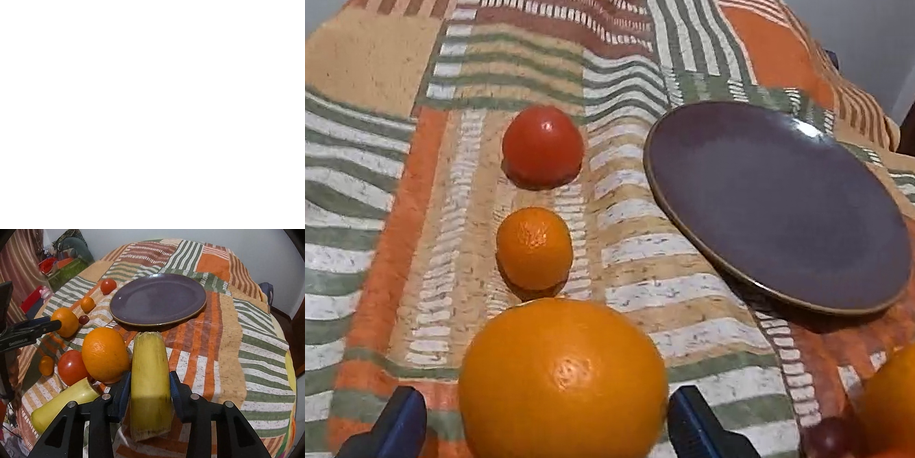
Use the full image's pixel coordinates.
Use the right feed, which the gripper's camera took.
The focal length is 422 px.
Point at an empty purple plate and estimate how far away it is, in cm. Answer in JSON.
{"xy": [781, 205], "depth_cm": 23.2}
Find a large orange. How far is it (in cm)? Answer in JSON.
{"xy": [563, 391], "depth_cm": 10.5}
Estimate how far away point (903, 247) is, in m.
0.20
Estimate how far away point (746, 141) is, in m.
0.26
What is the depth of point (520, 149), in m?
0.23
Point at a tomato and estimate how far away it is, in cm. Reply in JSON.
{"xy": [543, 145], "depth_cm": 22.7}
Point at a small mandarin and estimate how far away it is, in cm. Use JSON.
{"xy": [534, 248], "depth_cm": 17.8}
